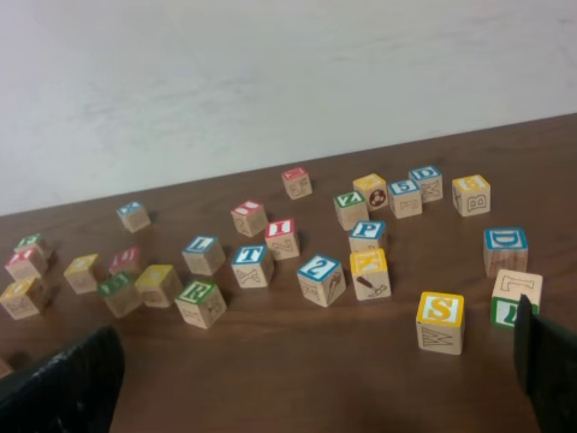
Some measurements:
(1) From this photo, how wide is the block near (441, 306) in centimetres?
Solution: 3.1 centimeters
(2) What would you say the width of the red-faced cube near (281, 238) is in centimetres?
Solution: 3.2 centimeters
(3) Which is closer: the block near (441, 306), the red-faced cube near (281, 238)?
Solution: The block
